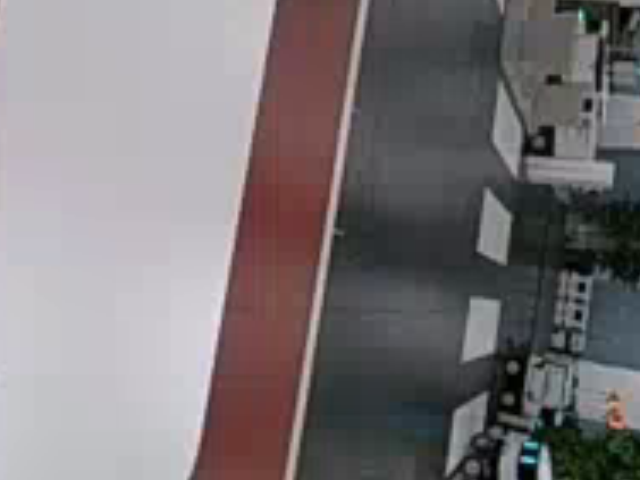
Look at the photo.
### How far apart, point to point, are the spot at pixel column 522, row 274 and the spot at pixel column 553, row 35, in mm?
I'd say 3711 mm.

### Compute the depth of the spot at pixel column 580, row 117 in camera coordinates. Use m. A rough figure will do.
8.57 m, roughly.

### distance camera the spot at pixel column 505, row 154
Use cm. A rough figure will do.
741 cm or so.

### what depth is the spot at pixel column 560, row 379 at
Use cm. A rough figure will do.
Around 915 cm.

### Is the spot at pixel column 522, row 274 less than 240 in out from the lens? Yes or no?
No.

